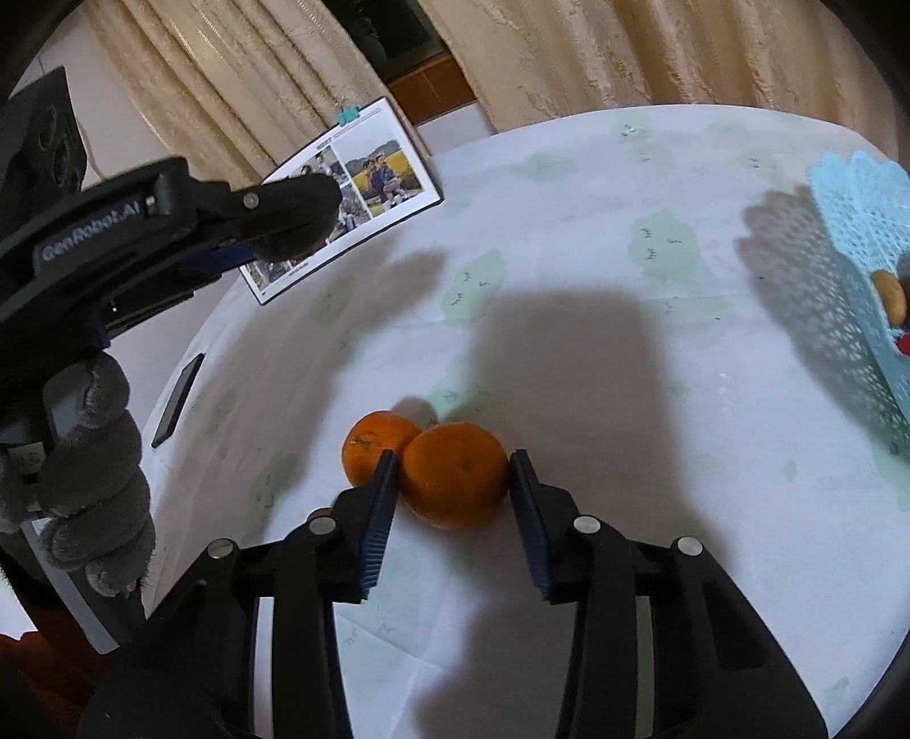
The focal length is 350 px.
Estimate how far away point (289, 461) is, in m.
0.200
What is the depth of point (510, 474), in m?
0.113
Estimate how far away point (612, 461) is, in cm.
11.5
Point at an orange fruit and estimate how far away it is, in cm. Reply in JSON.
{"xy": [456, 465], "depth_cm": 11.0}
